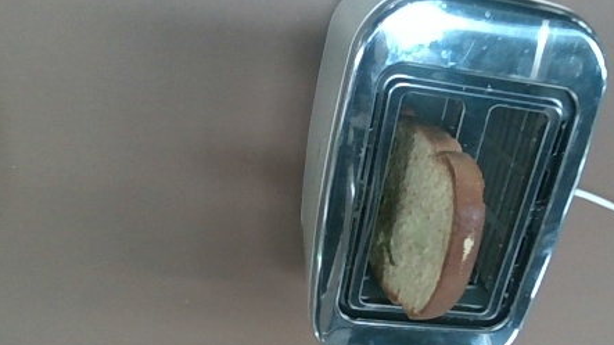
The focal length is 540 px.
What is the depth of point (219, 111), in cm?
47.3
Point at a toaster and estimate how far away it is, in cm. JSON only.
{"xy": [498, 67], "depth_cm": 29.1}
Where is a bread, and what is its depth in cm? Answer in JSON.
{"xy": [430, 222], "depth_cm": 29.4}
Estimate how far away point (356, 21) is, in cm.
30.8
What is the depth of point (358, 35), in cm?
28.7
